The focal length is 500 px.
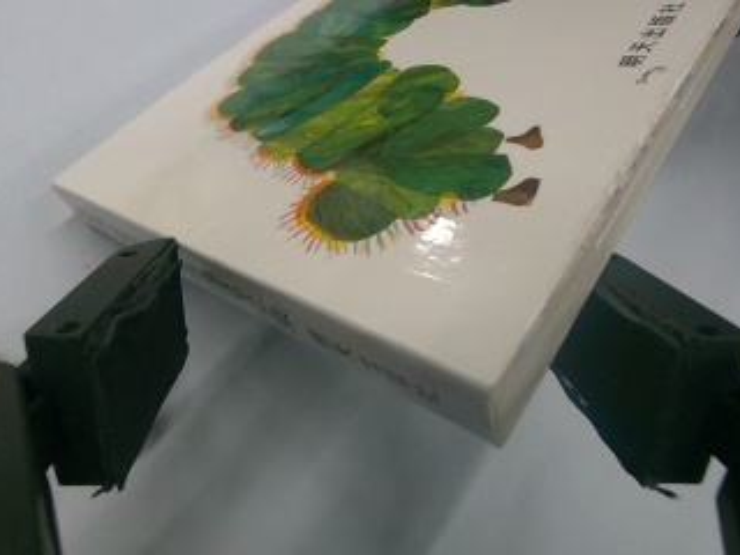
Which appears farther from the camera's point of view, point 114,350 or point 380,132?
point 380,132

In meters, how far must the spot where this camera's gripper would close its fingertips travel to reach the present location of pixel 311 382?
0.039

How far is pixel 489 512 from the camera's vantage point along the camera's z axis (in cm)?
13.2

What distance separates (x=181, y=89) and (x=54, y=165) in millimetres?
45

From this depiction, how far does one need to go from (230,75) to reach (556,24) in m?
0.095

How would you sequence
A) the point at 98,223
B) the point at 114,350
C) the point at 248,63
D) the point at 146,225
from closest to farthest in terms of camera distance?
the point at 114,350 → the point at 146,225 → the point at 98,223 → the point at 248,63

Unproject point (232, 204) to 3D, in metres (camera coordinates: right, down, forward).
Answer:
(-0.029, -0.015, 0.104)

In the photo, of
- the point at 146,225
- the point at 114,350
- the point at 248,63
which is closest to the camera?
the point at 114,350

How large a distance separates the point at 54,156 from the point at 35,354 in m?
0.105

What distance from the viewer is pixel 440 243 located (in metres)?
0.087

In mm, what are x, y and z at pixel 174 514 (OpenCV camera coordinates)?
(-47, 57, 116)

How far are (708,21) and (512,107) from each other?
0.044 m

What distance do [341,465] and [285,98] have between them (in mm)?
99

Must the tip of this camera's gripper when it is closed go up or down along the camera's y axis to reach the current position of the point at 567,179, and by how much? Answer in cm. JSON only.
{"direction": "up", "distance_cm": 1.9}

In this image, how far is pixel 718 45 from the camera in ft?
0.352

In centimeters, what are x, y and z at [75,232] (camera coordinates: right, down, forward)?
(-8.5, -1.3, 13.8)

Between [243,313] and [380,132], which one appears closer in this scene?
[380,132]

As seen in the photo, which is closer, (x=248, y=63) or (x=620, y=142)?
(x=620, y=142)

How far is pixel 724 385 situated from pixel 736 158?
0.167m

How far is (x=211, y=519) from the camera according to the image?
11.7cm

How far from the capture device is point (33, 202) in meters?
0.139

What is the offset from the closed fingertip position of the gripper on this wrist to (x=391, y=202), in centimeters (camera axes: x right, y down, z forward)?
(0.3, -1.6, -1.7)

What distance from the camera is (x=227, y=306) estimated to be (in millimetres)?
138

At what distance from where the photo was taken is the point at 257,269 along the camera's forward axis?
0.298ft

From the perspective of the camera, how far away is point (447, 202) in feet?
0.301

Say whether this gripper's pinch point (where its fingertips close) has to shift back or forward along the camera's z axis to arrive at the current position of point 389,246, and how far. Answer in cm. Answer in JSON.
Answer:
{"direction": "back", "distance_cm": 2.3}

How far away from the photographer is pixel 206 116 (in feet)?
0.453
